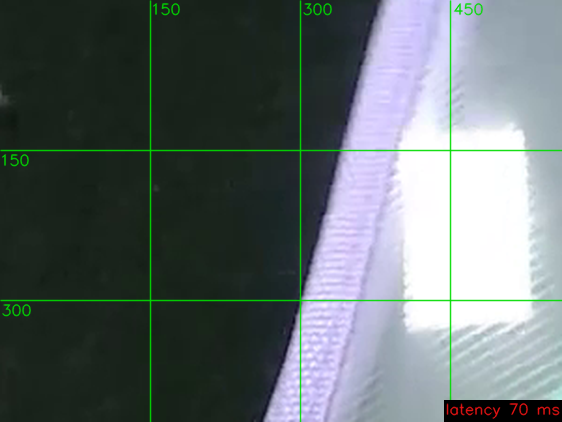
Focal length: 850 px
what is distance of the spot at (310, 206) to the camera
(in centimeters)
14.3 cm

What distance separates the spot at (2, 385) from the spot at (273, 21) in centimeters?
7.7 cm

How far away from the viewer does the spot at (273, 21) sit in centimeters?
15.0 cm

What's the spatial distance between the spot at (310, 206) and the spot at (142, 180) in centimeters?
2.9 cm

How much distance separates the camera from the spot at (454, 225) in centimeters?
14.7 cm

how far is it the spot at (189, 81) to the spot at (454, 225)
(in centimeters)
5.2 cm

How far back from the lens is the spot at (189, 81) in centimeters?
14.9 cm

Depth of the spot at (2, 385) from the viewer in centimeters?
13.9 cm

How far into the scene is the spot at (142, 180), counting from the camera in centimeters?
14.6 cm

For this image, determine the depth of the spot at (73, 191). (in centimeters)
14.6 cm

